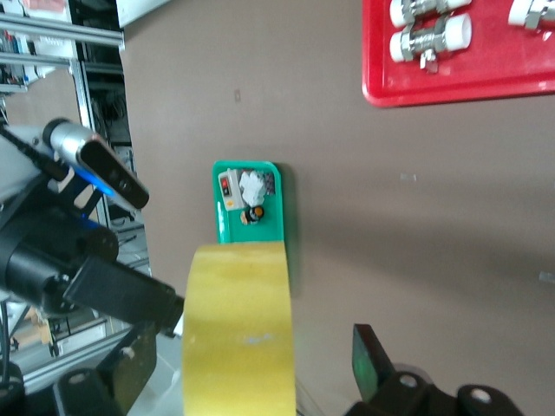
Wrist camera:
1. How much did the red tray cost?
The photo doesn't show what the red tray cost, so I can't tell.
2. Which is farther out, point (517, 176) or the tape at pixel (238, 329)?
Point (517, 176)
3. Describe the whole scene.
A brown tabletop holds a red tray of metal fittings with white ends and a small green container with a few small items in it. A wide yellow object reaches up from the bottom edge, with black mechanical parts to its right. On the left are black robot parts with a silver camera-like device, in front of a metal frame and some clutter.
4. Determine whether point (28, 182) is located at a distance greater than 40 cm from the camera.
No
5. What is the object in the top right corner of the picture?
A red tray holding metal fittings
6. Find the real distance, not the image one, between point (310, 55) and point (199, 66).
40.3 cm
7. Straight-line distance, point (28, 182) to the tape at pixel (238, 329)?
19.2 cm
